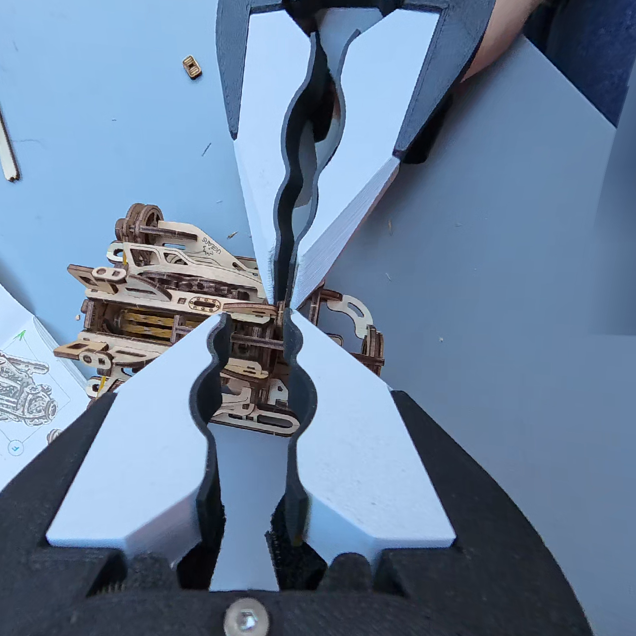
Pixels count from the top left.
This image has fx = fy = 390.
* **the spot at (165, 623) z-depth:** 0.04 meters.
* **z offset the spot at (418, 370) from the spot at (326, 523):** 0.17 meters.
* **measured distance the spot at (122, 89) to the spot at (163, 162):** 0.06 meters.
